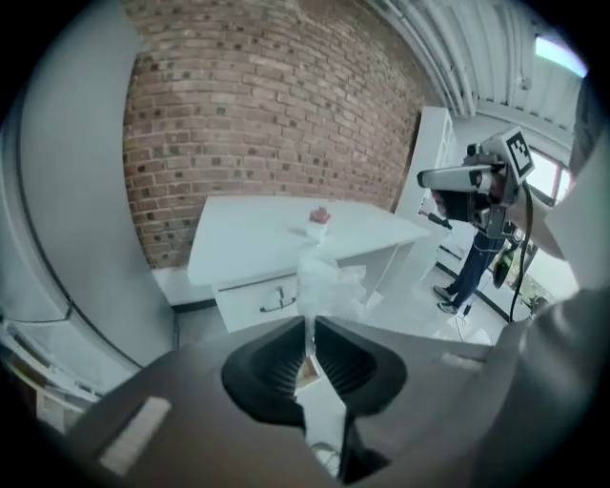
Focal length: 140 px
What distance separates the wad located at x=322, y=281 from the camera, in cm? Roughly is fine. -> 12
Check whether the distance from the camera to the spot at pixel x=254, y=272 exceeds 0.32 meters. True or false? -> false
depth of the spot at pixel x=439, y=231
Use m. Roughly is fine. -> 1.06
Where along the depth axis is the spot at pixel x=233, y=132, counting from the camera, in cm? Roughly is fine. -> 52
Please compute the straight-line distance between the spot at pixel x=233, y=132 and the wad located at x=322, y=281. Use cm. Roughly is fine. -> 77
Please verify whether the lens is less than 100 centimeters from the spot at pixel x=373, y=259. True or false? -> true
